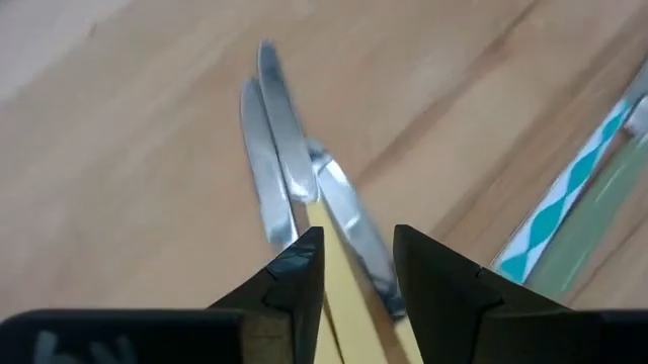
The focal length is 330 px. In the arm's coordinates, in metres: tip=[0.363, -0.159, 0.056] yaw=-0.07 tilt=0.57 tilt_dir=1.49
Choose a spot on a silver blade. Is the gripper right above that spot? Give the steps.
Silver blade: at (277, 218)
Where the gripper would land: (346, 247)
Gap right in the image ~ -0.035 m
Gap up in the image ~ 0.014 m
Image right, in the arm's axes = (cos(yaw), sin(yaw)) = (cos(-0.07), sin(-0.07)) = (0.998, -0.070)
Image up, in the arm's axes = (-sin(yaw), cos(yaw)) = (0.070, 0.998)
Move = gap right * image right + gap up * image up = -0.035 * (0.998, -0.070) + 0.014 * (0.070, 0.998) = (-0.034, 0.016) m
Goal = tip + move = (0.363, -0.159) + (-0.034, 0.016) = (0.329, -0.143) m
Length of the move = sqrt((-0.034)**2 + 0.016**2) = 0.038 m
Lined up (within 0.02 m)? 0.038 >= 0.02, so no
